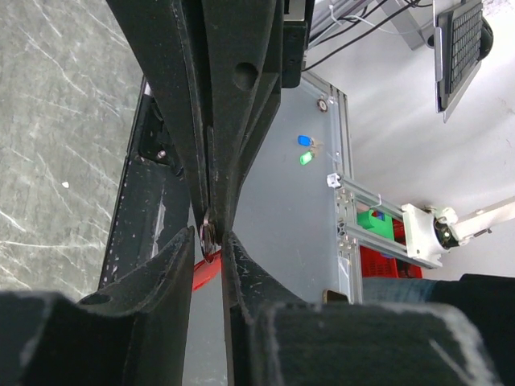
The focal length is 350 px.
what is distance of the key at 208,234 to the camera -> The key at 208,234 sits about 150 millimeters away.
